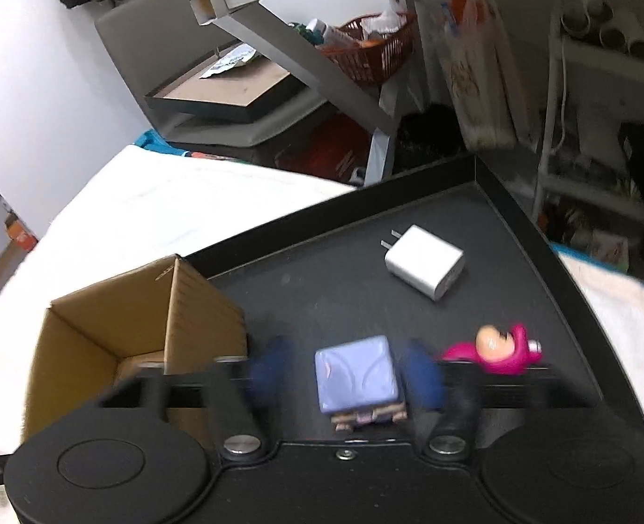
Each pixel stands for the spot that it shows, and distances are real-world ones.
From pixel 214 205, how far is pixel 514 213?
0.316 m

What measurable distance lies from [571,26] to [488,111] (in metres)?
0.209

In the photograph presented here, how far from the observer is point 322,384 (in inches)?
7.09

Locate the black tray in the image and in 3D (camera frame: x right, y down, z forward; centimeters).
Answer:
[514,213], at (14.3, -3.6, 23.1)

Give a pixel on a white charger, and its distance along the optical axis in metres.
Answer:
[425,269], 0.229 metres

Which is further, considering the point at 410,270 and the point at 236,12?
the point at 236,12

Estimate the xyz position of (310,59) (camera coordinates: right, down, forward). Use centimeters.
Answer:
(-2.0, -27.5, 41.9)

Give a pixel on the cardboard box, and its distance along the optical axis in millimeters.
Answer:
(102, 321), 238 millimeters

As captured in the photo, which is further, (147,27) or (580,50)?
(147,27)

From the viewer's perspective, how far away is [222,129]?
1.941ft

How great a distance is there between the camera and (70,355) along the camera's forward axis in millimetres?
229

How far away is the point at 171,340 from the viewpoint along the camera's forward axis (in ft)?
0.541

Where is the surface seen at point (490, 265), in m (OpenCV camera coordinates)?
(0.123, 0.003, 0.235)

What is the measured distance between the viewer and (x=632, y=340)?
156 millimetres

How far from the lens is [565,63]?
1.007 ft

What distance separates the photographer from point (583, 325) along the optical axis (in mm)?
169

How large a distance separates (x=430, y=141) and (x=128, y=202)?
564 millimetres

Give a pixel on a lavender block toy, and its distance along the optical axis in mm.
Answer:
(357,379), 175 mm

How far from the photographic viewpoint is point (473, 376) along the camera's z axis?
0.271 feet

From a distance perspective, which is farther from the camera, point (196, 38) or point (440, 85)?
point (196, 38)

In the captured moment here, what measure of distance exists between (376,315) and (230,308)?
0.102 metres
